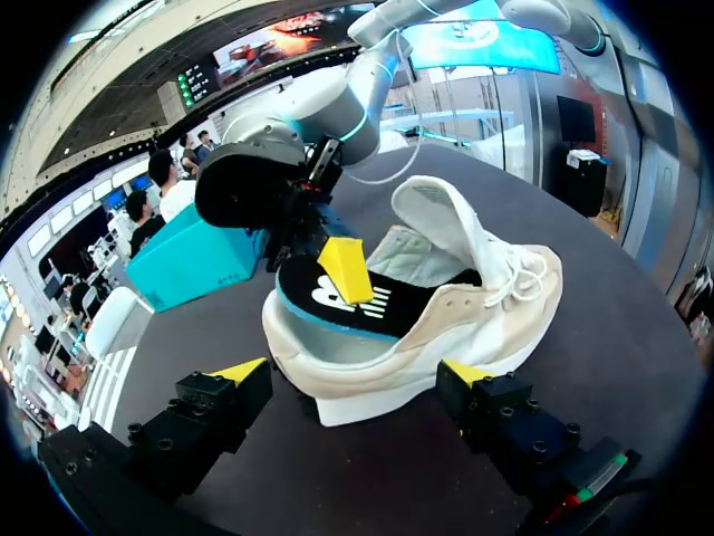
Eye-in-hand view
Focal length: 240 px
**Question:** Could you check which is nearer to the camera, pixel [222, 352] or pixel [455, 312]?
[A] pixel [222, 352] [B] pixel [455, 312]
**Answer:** B

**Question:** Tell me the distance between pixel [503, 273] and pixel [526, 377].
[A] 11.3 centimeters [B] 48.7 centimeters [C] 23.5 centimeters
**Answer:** A

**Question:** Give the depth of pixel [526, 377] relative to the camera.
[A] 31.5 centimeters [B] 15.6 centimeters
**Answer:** B

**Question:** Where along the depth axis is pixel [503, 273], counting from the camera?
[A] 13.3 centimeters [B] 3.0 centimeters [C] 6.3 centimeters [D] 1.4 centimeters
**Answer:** A

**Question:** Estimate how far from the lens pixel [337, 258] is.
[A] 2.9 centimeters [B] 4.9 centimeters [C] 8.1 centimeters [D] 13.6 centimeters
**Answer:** D

